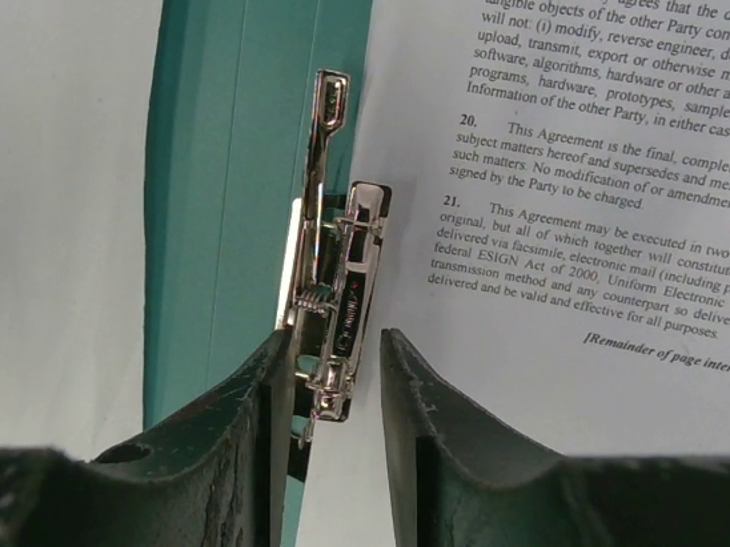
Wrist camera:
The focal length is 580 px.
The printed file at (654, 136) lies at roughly 14.8 centimeters from the camera.
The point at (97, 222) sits 18.6 centimeters from the camera.
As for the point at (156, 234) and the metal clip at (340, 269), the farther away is the point at (156, 234).
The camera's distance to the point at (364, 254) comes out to 15.7 centimeters.
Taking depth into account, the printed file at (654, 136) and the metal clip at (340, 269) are 8.9 centimeters apart.
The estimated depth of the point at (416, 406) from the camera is 9.3 centimeters.
